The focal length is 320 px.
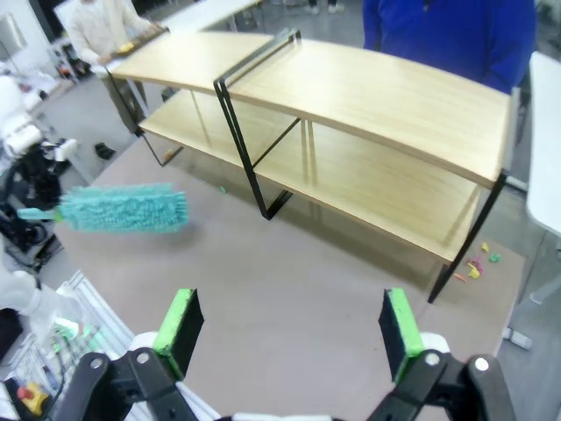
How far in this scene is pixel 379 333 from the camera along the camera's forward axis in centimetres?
53.8

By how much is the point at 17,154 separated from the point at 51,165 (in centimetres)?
9.2

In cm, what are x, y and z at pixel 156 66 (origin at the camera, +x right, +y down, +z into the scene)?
(-26.3, -31.8, 58.1)

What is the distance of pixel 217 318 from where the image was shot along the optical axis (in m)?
0.609

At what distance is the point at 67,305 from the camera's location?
2.485ft

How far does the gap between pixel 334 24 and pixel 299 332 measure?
346.3 centimetres

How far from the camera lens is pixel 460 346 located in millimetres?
488

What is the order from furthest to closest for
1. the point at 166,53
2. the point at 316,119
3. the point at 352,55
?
the point at 166,53 → the point at 352,55 → the point at 316,119

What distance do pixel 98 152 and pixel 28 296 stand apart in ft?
5.920

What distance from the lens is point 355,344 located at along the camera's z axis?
1.757 ft

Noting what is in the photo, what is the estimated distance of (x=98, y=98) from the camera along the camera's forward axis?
9.331ft

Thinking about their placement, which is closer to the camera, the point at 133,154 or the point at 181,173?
the point at 181,173

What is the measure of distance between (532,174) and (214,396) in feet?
3.202

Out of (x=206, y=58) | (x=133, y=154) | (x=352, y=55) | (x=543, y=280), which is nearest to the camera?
(x=352, y=55)

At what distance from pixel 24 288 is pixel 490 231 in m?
2.021

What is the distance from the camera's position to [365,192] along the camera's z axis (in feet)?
1.735

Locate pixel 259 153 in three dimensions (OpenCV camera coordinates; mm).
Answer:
(-44, -128, 629)

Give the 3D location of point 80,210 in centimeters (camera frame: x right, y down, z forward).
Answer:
(-43.1, -1.2, 58.6)

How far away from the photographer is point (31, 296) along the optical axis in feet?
2.049

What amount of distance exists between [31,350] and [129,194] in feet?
2.365

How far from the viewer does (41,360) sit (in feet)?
2.365

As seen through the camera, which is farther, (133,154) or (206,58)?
(133,154)

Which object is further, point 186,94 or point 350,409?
point 186,94
